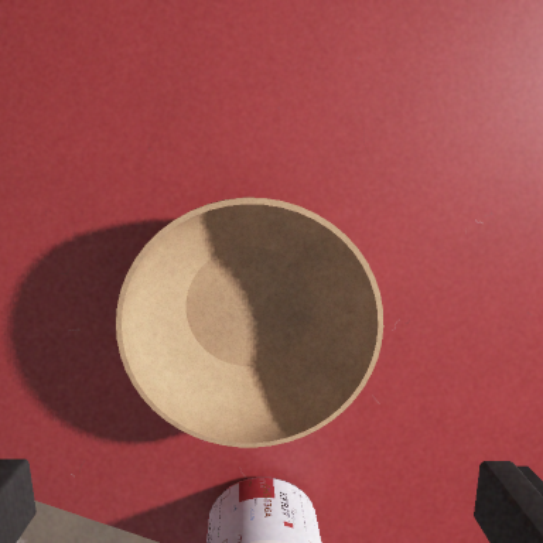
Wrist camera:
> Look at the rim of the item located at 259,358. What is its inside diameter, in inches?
5
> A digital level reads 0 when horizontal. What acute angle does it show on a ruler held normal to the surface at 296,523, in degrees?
0
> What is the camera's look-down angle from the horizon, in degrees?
75
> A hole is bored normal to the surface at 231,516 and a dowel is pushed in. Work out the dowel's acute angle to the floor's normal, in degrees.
90
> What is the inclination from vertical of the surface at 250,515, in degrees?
0
